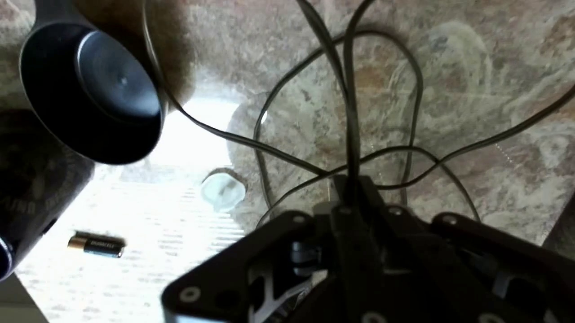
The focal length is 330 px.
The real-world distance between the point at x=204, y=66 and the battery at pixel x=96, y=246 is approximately 8.5 inches.
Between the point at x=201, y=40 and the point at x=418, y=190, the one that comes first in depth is the point at x=201, y=40.
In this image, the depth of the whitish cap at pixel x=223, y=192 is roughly 11.2 inches.
